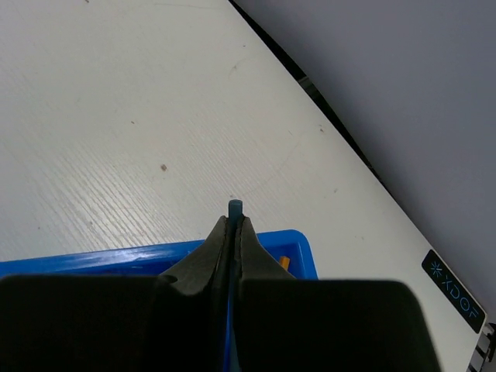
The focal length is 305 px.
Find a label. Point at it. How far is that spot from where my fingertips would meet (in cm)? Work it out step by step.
Where the fingertips would meet: at (235, 224), depth ≈ 14.9 cm
Label: at (453, 291), depth ≈ 38.3 cm
Ahead = object depth - fingertip depth = 38.3 - 14.9 = 23.4 cm
Right of the fingertips ≈ 26.8 cm
Down from the fingertips ≈ 11.1 cm
Total distance = sqrt(ahead^2 + right^2 + down^2) = sqrt(23.4^2 + 26.8^2 + 11.1^2) = 37.3 cm
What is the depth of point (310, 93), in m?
0.413
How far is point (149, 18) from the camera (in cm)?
35.0
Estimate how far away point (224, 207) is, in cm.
30.6
